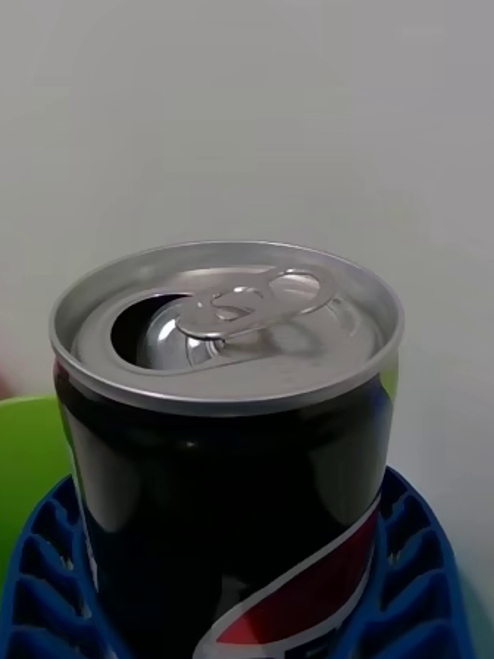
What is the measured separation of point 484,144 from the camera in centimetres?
18.3

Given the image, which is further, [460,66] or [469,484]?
[469,484]

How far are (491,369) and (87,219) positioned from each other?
0.681 ft

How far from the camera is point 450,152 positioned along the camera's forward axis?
19.0 cm

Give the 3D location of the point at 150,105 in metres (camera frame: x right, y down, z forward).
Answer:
(-0.042, -0.098, 0.244)

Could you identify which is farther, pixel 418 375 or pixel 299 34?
pixel 418 375

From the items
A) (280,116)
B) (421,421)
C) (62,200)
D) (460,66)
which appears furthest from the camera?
(62,200)

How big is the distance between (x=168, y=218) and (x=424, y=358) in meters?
0.130

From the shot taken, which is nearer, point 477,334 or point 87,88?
point 477,334

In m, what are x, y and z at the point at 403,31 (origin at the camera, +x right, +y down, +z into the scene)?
(0.050, -0.096, 0.179)

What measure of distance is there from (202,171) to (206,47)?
2.01 inches

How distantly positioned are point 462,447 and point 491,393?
0.102 feet

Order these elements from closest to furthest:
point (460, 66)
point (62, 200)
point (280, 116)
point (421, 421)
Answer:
point (460, 66)
point (280, 116)
point (421, 421)
point (62, 200)

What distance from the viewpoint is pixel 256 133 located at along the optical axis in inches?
8.83

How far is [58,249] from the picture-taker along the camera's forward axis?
327 mm

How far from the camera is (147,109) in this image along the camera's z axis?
0.810ft

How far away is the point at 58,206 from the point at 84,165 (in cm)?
3.7

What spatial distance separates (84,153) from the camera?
0.918 feet

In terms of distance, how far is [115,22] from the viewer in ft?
0.767

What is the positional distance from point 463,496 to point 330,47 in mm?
190

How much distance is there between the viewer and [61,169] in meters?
0.295

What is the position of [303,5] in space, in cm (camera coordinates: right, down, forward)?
(2.0, -11.2, 19.1)

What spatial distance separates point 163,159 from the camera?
255mm
